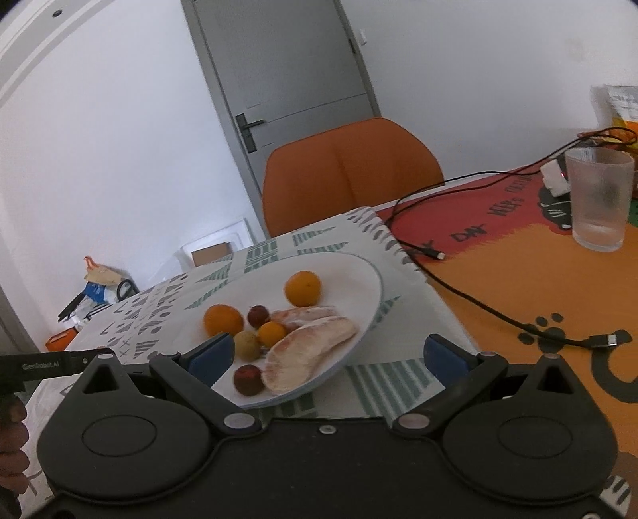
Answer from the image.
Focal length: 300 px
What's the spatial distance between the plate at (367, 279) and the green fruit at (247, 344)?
0.4 feet
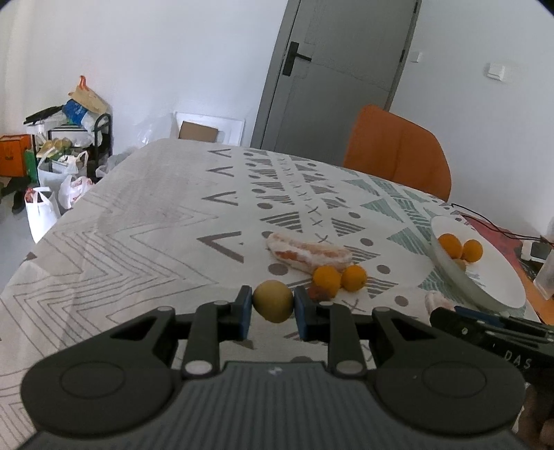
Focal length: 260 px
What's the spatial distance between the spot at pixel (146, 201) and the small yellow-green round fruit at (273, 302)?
0.7 feet
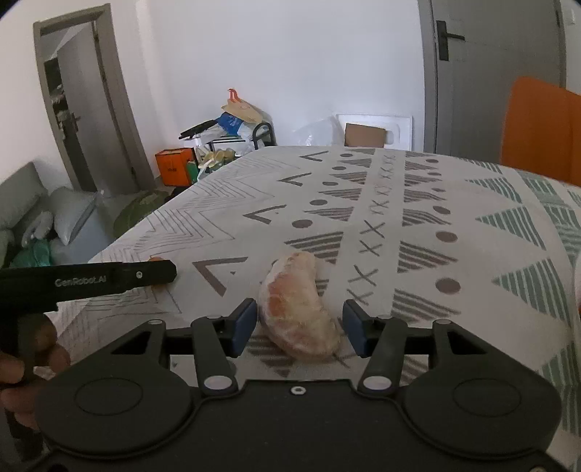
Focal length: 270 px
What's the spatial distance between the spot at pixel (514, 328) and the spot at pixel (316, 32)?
5.6 feet
